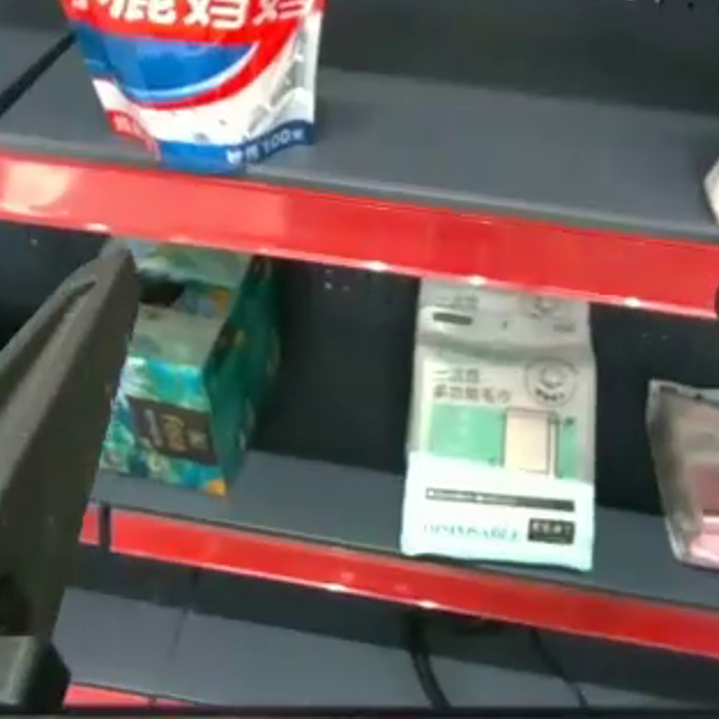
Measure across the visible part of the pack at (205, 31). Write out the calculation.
Physical span ~ 12.2 cm
Opposite edges: (72, 31), (319, 31)
Span in the image = 319 - 72 = 247 px
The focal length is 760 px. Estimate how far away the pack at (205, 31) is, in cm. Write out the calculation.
Depth = focal length * physical span / span in the image = 760 * 12.2 / 247 = 37.5 cm
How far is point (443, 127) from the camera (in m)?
0.457
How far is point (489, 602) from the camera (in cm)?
66.4
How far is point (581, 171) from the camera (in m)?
0.435
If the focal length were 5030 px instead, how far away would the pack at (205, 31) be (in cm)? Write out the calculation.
Depth = focal length * physical span / span in the image = 5030 * 12.2 / 247 = 248.4 cm
